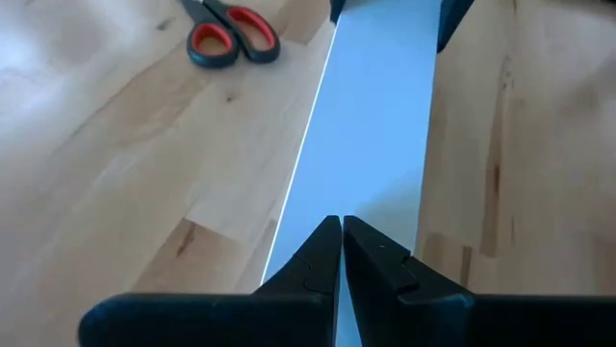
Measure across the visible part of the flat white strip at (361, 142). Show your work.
True size ≈ 4.6 cm
Opposite edges: (309, 127), (423, 160)
Size in pixels = sqrt((423 - 309)^2 + (160 - 127)^2) = 119 px
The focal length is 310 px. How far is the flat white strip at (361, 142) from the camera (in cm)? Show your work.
Distance = focal length * true size / size in pixels = 310 * 4.6 / 119 = 12.0 cm
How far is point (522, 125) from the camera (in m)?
0.25
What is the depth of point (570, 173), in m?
0.23
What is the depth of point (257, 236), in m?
0.17
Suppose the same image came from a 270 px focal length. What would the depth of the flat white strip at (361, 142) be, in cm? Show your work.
Distance = focal length * true size / size in pixels = 270 * 4.6 / 119 = 10.4 cm
